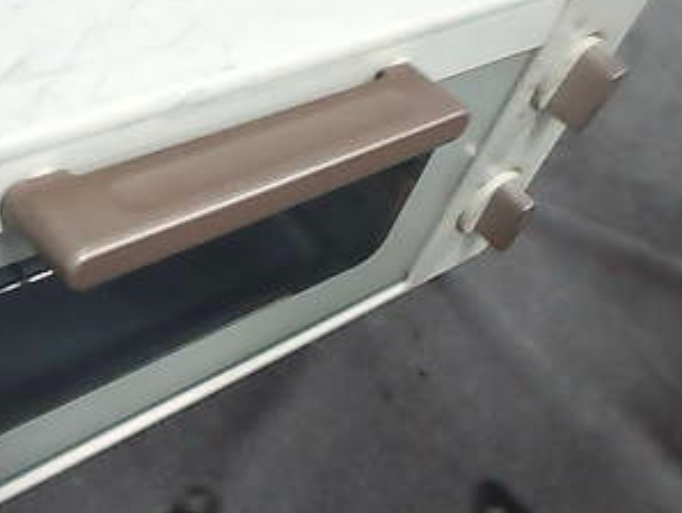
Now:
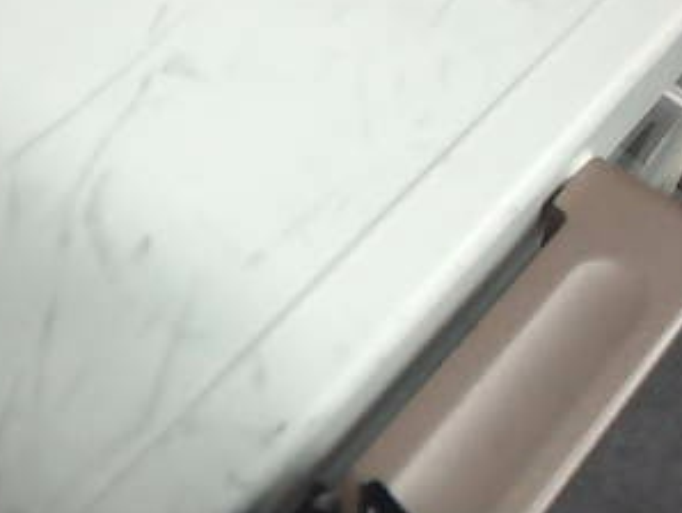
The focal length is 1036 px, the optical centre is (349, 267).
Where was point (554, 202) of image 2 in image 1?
[385, 71]
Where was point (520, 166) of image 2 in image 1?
[369, 28]
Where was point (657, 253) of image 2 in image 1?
[425, 99]
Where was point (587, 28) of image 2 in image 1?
out of view
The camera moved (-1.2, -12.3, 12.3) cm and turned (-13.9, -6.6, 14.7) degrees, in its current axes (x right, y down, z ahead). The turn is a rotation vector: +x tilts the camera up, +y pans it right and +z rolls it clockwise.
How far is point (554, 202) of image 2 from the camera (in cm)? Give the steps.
Match in image 1: (385, 71)
Lens distortion: small
Without the rotation = (385, 71) rotated by (13.9, 6.6, -14.7) degrees = (423, -227)
Parallax in y = -227 − 202 = -429 px
Pixels from centre = -227 − 267 = -494 px
Depth = (focal length × move down − pixels from centre × move ahead) / parallax = (1036 × (-12.3) − (-494) × 12.3) / (-429) = (-12742.8 − (-6076.2)) / (-429) = -6666.6 / (-429) = 15.5 cm
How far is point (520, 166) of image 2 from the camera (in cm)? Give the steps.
Match in image 1: (369, 28)
Lens distortion: small
Without the rotation = (369, 28) rotated by (13.9, 6.6, -14.7) degrees = (394, -271)
Parallax in y = -271 − 166 = -437 px
Pixels from centre = -271 − 267 = -538 px
Depth = (focal length × move down − pixels from centre × move ahead) / parallax = (1036 × (-12.3) − (-538) × 12.3) / (-437) = (-12742.8 − (-6617.4)) / (-437) = -6125.4 / (-437) = 14.0 cm
